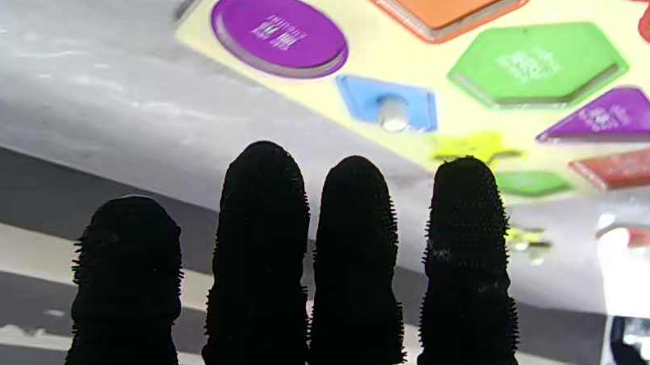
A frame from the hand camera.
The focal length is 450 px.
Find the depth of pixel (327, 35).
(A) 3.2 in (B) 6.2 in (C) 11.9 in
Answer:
B
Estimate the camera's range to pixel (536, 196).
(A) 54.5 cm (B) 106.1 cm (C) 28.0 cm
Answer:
C
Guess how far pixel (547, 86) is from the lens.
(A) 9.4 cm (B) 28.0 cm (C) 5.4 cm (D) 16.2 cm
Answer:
D
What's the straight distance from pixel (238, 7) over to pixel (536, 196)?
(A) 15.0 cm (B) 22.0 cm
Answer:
B
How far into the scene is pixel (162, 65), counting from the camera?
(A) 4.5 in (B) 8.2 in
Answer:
B
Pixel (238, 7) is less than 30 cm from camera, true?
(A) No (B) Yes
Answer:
B
